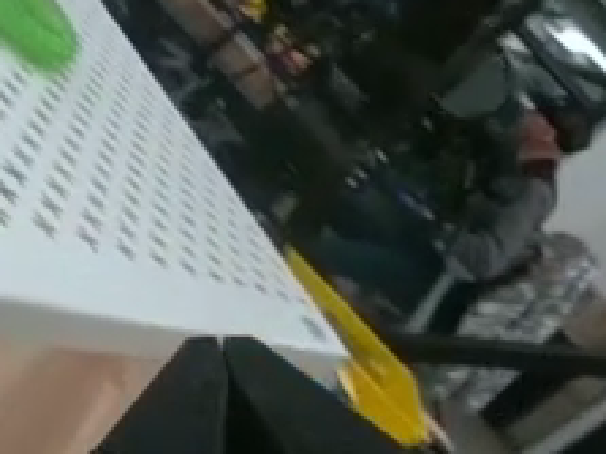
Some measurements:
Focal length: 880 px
hey which is further back, the surface at 63,403 or the surface at 91,31
surface at 63,403

hey which is further back, the surface at 194,267 or the surface at 357,118
surface at 357,118

hey which is further back, the surface at 493,31 or the surface at 39,150
surface at 493,31

How far off is the surface at 202,243 from whoever took this picture? In mm, please. Just the number.
271

need distance the surface at 493,31 to the surface at 91,31
In mm, please. Just the number.
395

Can you measure the surface at 202,243 to the surface at 357,118? In mm, please. Just the number.
480

Tell me the distance between the surface at 63,403 and the surface at 194,267. In mm, please. Just the number.
193

